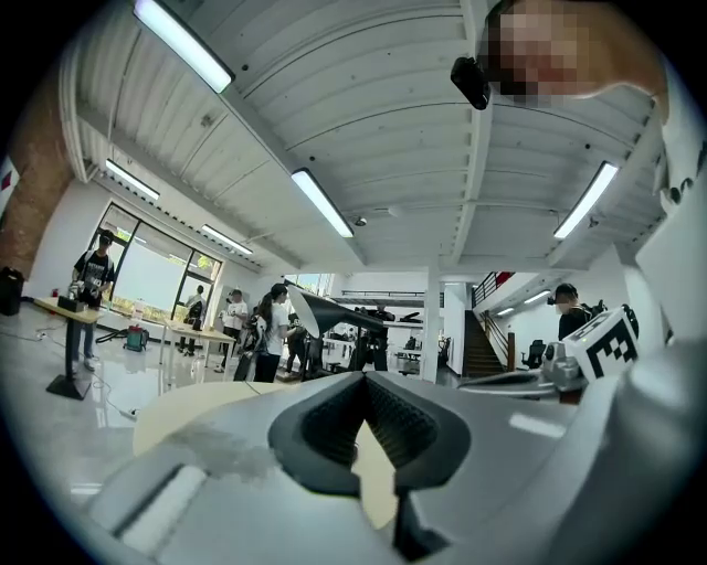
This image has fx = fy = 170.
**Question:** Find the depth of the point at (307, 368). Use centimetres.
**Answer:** 198.1 cm

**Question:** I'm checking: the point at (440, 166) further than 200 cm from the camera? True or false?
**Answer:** False

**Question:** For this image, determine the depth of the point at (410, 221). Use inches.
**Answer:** 79.1 in

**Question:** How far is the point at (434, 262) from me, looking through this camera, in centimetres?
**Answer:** 264.8 cm

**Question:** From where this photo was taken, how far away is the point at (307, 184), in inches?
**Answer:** 50.6 in

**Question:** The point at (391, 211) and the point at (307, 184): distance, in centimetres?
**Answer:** 84.7 cm

